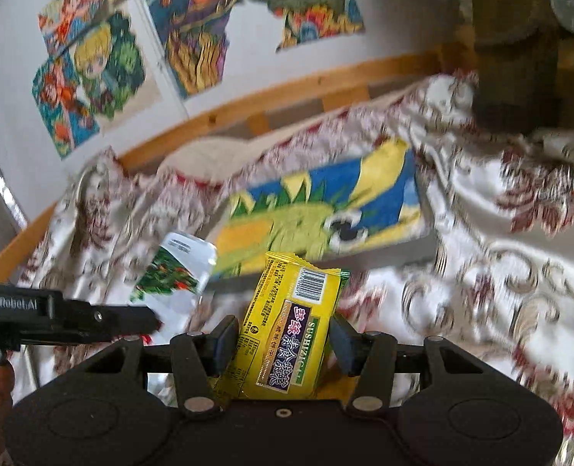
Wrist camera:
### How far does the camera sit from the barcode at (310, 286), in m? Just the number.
0.148

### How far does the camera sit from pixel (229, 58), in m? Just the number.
0.646

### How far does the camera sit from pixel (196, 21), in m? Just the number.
0.583

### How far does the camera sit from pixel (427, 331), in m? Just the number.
0.216

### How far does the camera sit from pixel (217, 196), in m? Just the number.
0.653

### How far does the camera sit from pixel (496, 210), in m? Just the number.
0.265

